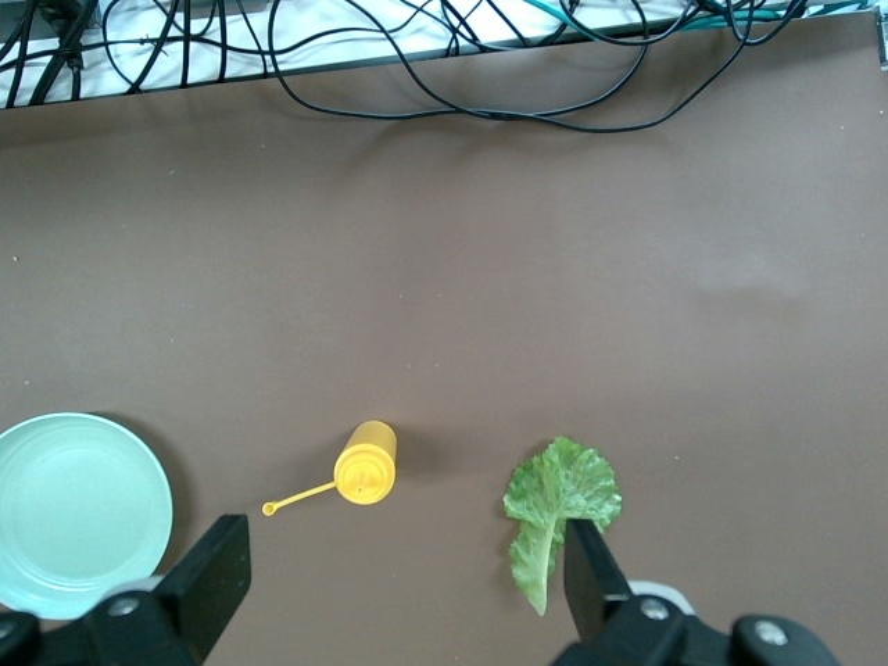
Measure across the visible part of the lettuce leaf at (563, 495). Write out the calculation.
Actual size ≈ 14.6 cm
Edge pixels: (512, 564), (597, 451)
Apparent size = √((597 − 512)² + (564 − 451)²) = 141 px
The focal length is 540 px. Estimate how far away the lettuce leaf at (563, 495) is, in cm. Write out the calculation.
Depth = focal length × actual size / apparent size = 540 × 14.6 / 141 = 55.9 cm
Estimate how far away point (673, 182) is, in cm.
58.7
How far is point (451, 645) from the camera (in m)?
0.563
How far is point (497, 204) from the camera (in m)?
0.574
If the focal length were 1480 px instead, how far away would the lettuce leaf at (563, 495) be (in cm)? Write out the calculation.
Depth = focal length × actual size / apparent size = 1480 × 14.6 / 141 = 153.2 cm
